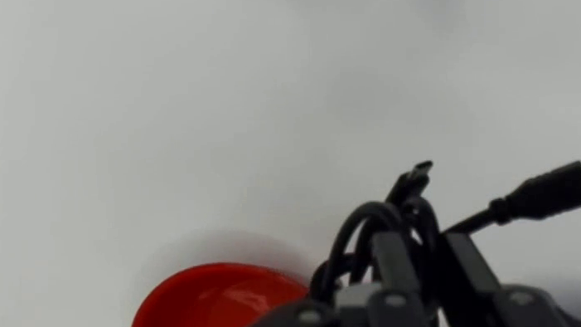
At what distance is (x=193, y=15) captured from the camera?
0.39 m

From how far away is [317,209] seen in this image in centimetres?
40.0

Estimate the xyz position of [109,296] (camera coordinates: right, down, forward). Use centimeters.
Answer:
(-13.9, 10.3, 46.8)

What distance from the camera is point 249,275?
40.7cm

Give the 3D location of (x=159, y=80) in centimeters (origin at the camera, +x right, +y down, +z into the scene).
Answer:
(-8.5, -5.3, 40.4)

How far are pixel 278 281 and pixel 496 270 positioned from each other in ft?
0.46

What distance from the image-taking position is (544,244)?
1.197 feet

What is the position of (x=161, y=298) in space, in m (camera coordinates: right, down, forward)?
(-0.088, 0.092, 0.414)

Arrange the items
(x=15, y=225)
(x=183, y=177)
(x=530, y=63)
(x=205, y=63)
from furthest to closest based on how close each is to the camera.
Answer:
(x=15, y=225), (x=183, y=177), (x=205, y=63), (x=530, y=63)

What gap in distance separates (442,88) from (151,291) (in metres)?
0.26

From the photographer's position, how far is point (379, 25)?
356 mm

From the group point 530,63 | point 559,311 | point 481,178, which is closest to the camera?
point 559,311

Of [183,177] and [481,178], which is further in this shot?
[183,177]

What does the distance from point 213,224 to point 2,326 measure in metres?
0.22

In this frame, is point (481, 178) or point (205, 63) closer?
point (481, 178)

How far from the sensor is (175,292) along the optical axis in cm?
41.6

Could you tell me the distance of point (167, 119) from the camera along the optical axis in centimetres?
41.1

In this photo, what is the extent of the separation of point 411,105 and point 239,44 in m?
0.11

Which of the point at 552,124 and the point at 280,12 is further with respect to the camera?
the point at 280,12

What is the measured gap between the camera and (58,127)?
43.6cm

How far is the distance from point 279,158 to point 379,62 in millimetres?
89

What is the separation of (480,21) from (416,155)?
85mm

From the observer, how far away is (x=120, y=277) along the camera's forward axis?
0.46 meters
